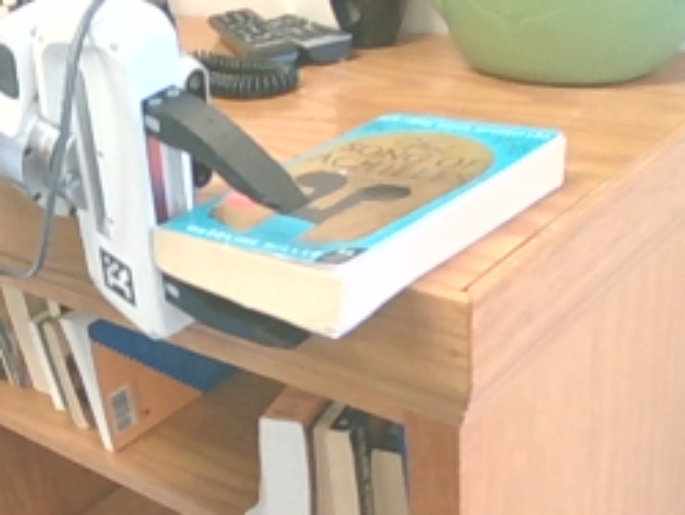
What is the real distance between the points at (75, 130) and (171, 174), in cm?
5.9
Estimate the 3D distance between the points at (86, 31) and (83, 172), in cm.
10.2
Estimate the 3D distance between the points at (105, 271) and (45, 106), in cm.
11.5
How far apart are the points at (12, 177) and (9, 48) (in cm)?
8.2
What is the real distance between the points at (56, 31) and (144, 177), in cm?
8.5
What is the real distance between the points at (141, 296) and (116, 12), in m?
0.170
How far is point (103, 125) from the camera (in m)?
0.568
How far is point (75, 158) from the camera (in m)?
0.611
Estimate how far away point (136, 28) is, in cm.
52.4
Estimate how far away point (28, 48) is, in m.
0.568
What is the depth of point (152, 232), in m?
0.599
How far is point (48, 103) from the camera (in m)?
0.585
